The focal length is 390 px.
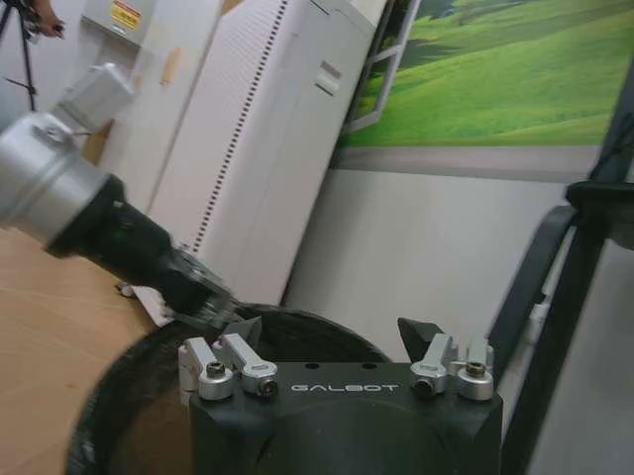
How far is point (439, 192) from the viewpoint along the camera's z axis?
1051 millimetres

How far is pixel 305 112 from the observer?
104.4 centimetres

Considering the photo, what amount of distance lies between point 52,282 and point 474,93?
1.394 meters

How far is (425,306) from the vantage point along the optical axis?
991 mm

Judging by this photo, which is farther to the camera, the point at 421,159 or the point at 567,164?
the point at 421,159

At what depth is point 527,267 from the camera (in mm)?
574

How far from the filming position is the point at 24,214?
0.241m

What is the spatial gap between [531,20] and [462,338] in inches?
32.34

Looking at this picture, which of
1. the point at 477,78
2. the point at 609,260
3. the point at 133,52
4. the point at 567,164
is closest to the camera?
the point at 609,260

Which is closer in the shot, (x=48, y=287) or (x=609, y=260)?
(x=609, y=260)

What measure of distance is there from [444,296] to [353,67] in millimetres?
685

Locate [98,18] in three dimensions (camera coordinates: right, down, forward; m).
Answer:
(-1.604, -1.672, 2.882)

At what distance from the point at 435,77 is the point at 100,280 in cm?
136.2

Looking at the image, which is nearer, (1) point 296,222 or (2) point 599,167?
(2) point 599,167

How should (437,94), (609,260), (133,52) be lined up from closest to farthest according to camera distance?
(609,260) < (437,94) < (133,52)

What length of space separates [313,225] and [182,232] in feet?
1.716

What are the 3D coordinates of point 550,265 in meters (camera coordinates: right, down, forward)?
(0.343, 0.036, 0.556)

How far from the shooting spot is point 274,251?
1075 millimetres

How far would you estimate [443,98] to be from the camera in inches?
44.45

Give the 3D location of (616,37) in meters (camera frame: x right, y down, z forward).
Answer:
(0.641, -0.430, 0.812)

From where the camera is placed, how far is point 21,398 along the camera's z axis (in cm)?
62.7

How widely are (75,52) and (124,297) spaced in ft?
8.209

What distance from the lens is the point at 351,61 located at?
109.8 cm
